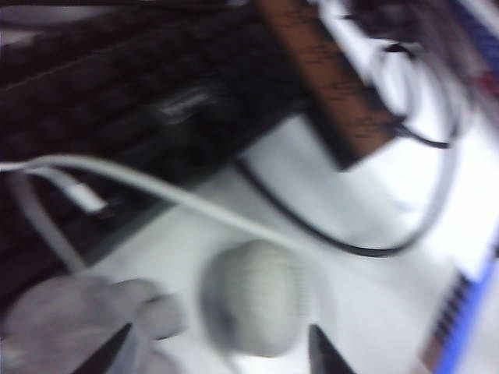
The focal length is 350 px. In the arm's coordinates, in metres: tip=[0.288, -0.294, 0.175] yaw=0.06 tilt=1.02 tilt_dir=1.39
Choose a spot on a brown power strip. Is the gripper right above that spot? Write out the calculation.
Brown power strip: at (354, 122)
Spot straight below the gripper: (163, 345)
Error right in the image ≈ 0.154 m
Error up in the image ≈ 0.200 m
Image right, in the arm's axes = (cos(yaw), sin(yaw)) = (cos(0.06), sin(0.06)) = (0.998, 0.060)
Image up, in the arm's axes = (-sin(yaw), cos(yaw)) = (-0.060, 0.998)
Move = error right × image right + error up × image up = 0.154 × (0.998, 0.060) + 0.200 × (-0.060, 0.998) = (0.142, 0.209) m
Goal = tip + move = (0.288, -0.294) + (0.142, 0.209) = (0.430, -0.085) m
Length of the move = √(0.142² + 0.209²) = 0.253 m
Lined up (within 0.02 m)? 0.253 ≥ 0.02, so no
